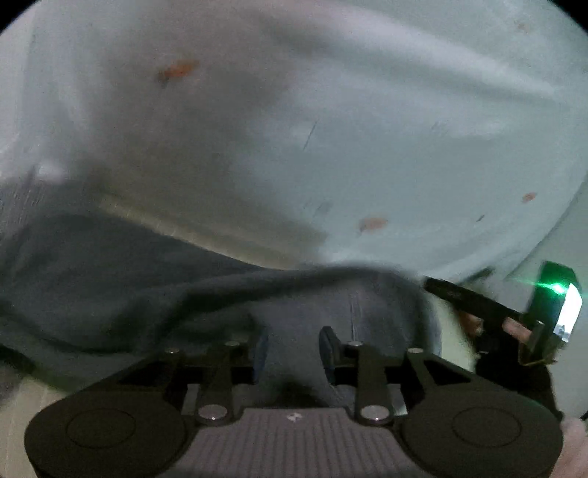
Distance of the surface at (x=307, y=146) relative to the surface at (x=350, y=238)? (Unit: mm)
I get 226 millimeters.
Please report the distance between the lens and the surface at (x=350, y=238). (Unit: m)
Maybe 0.562 meters.
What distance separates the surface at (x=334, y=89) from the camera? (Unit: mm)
Maybe 330 millimeters.
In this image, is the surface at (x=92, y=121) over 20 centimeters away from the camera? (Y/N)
Y
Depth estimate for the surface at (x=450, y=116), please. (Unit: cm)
The depth is 34.0 centimeters.
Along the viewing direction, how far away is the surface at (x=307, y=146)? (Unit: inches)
It's 16.0 inches away.
